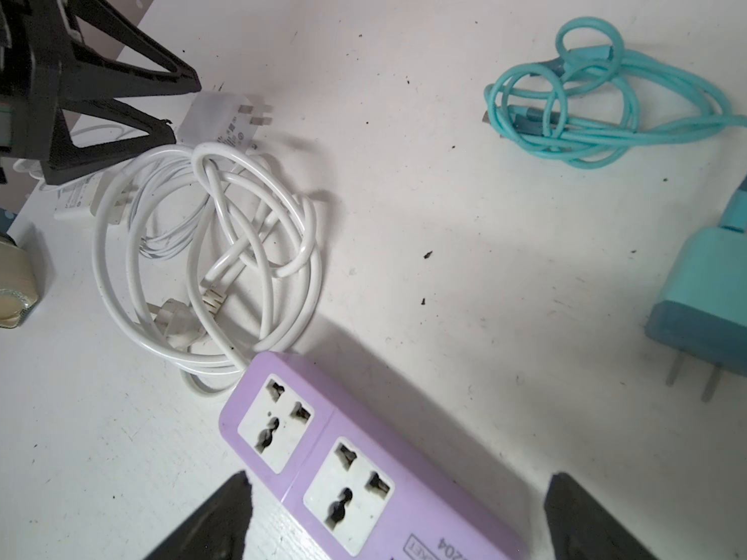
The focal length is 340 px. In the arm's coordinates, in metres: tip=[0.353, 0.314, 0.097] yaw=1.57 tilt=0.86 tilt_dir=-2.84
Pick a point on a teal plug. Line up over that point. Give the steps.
Teal plug: pixel (734, 303)
Spot straight below the gripper: (455, 464)
Error right in the image ≈ 0.114 m
Error up in the image ≈ 0.059 m
Image right, in the arm's axes = (cos(yaw), sin(yaw)) = (cos(1.57), sin(1.57)) = (0.001, 1.000)
Image up, in the arm's axes = (-sin(yaw), cos(yaw)) = (-1.000, 0.001)
Move = error right × image right + error up × image up = 0.114 × (0.001, 1.000) + 0.059 × (-1.000, 0.001) = (-0.059, 0.114) m
Goal = tip + move = (0.353, 0.314) + (-0.059, 0.114) = (0.294, 0.428) m
Length of the move = √((-0.059)² + 0.114²) = 0.128 m
Already lined up (within 0.02 m)? 0.128 ≥ 0.02, so no
